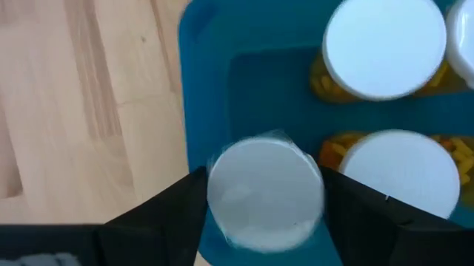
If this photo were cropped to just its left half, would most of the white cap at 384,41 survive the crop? no
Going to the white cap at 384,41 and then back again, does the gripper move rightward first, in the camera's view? yes
